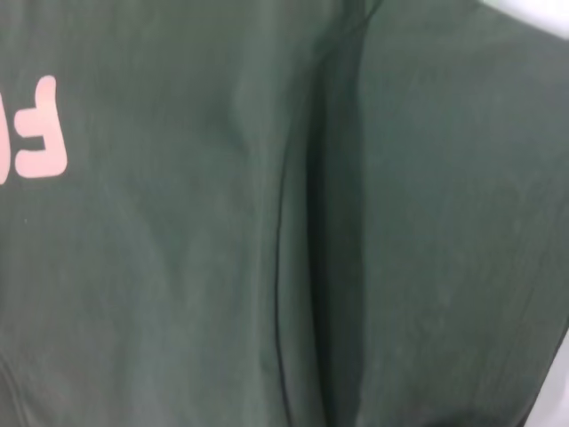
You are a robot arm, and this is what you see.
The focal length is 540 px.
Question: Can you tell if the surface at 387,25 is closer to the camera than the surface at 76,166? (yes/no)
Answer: Yes.

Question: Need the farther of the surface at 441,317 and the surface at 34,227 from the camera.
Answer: The surface at 34,227.

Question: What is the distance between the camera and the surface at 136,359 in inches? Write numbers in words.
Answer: Ten inches.

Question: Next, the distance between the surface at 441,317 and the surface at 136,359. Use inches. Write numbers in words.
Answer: Five inches.

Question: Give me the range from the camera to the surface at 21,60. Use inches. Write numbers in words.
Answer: Eleven inches.

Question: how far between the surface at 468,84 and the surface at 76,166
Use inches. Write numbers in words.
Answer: Seven inches.

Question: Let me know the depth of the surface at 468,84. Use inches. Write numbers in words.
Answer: Eight inches.

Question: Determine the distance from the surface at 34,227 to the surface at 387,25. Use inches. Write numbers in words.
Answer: Eight inches.

